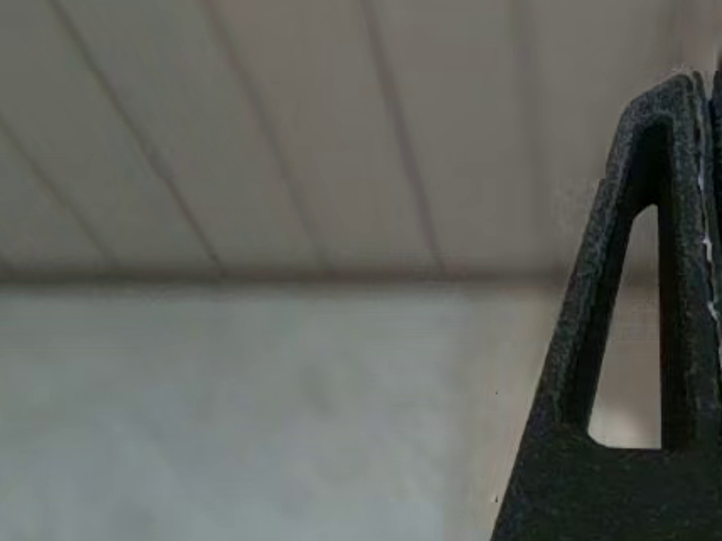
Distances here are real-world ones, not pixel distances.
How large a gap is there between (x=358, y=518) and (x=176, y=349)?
0.280m

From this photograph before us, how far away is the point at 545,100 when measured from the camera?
929 mm

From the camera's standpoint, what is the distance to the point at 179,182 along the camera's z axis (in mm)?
1115

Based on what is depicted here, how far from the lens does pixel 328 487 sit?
1.176 m

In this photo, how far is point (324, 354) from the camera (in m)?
1.239

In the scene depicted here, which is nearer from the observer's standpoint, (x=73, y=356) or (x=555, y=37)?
(x=555, y=37)

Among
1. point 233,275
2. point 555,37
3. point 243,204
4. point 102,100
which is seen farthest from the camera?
point 233,275

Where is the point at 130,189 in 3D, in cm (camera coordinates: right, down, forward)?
(-21.3, -8.1, 113.0)

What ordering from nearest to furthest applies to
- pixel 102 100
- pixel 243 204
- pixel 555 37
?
pixel 555 37, pixel 102 100, pixel 243 204

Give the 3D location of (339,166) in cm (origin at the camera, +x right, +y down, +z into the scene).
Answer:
(-1.7, -9.9, 105.5)

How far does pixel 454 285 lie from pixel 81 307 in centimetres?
40.8

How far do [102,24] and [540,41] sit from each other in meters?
0.340

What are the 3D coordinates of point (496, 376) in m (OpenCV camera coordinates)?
(0.147, 0.113, 1.194)

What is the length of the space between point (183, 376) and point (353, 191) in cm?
30.4

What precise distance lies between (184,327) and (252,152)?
0.298m

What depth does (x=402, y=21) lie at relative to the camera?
2.809 feet

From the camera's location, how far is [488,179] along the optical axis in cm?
105.2

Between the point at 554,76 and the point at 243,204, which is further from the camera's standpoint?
the point at 243,204

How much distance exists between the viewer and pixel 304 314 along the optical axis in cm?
126.5

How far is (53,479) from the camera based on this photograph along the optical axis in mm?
1245

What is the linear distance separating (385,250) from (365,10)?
38.9 cm

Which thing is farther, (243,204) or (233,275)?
(233,275)

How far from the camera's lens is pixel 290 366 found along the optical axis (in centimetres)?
124.0
